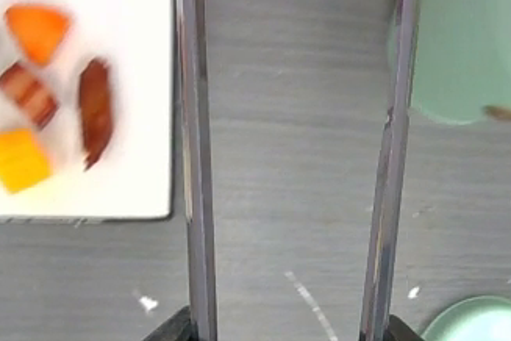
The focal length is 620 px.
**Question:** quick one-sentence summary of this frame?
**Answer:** Two gripper fingers reach over a grey streaked surface, with a white tray of orange and brown food-like pieces at upper left and pale green items on the right.

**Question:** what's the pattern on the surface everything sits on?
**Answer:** streaky grey wood grain

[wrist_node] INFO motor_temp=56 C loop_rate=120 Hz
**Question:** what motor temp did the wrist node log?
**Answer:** 56 C

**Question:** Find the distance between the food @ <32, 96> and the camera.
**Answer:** About 34.8cm

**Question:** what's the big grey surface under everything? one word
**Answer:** table

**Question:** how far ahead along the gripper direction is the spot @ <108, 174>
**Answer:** About 19.1cm

